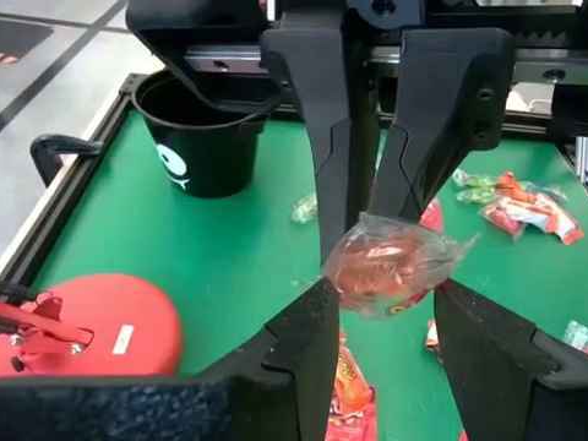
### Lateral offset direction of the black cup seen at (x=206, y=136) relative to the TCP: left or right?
Left

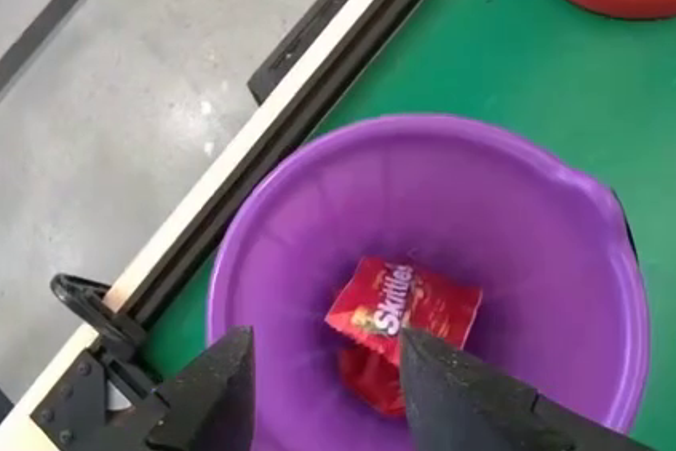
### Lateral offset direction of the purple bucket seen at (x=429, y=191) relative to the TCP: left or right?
Right

